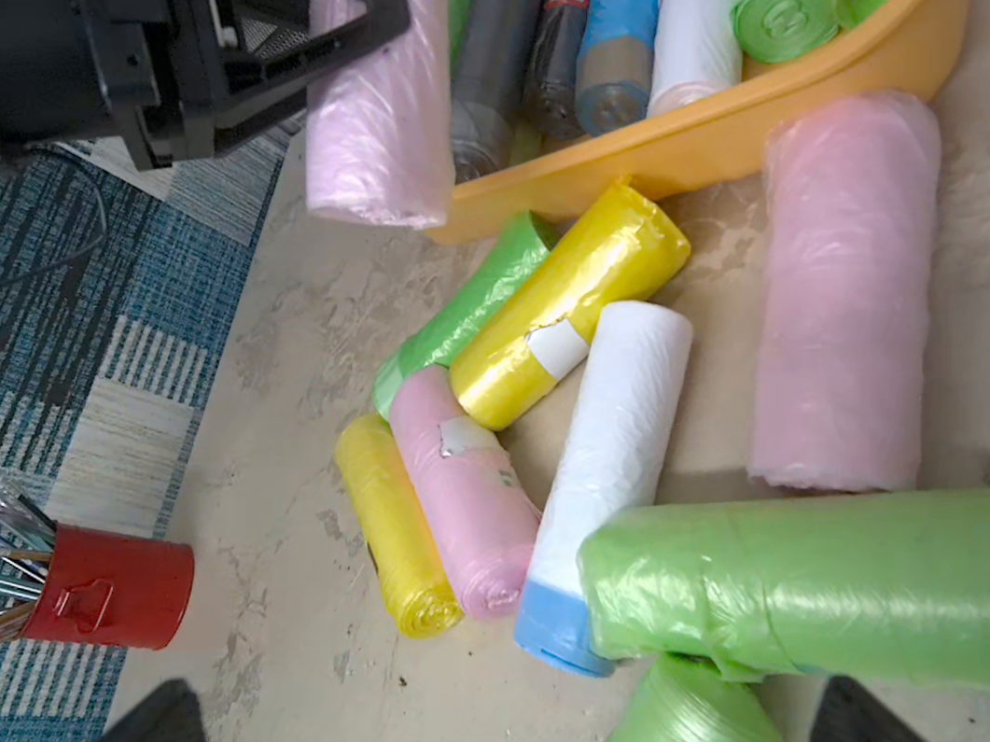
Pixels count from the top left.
Picture the camera frozen in place: which way must the green roll at pixel (829, 576) move to reach the horizontal centre of the image?
left

Checking alignment: is the white roll at pixel (618, 431) within 4.2 centimetres of the gripper's pointing line? (Y/N)
N

Which way does the white roll at pixel (618, 431) have to go in the picture to reach the green roll at pixel (829, 576)? Up or down?
down

